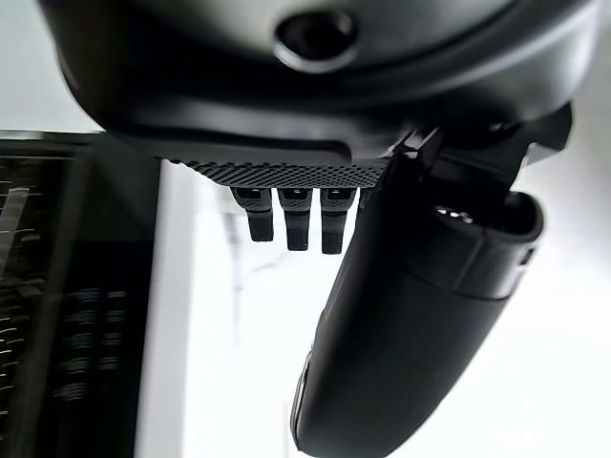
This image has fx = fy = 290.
The scene depth at point (311, 130) is 2.4in.
The scene depth at point (515, 163) is 2.4in.
The scene depth at point (581, 345) is 33.9in.
The scene depth at point (413, 325) is 3.0in.
The scene depth at point (445, 226) is 2.4in.
The scene depth at point (598, 230) is 40.9in.
Point (523, 201) is at a depth of 2.5in.
distance from point (523, 201) to point (515, 163) is roughly 0.4in
